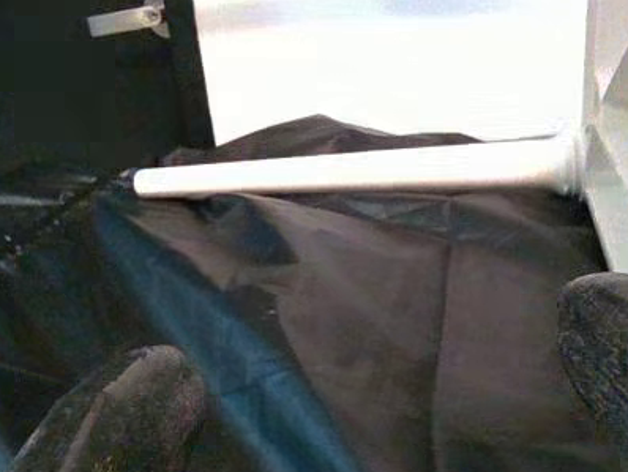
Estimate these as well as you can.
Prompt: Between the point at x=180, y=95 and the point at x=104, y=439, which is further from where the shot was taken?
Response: point at x=180, y=95

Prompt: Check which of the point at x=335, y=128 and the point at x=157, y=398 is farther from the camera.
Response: point at x=335, y=128

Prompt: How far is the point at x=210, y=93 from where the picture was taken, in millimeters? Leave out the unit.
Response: 699

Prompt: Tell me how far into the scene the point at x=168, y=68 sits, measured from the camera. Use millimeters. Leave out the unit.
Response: 734

